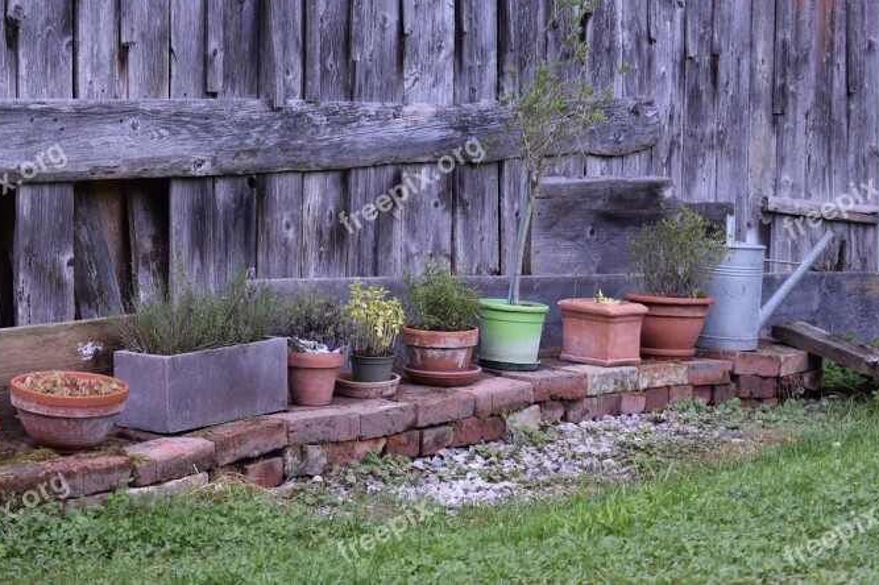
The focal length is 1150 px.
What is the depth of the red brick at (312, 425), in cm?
456.2
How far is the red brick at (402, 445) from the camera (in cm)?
485.4
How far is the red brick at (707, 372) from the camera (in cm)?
616.0
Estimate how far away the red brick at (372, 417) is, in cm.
476.2
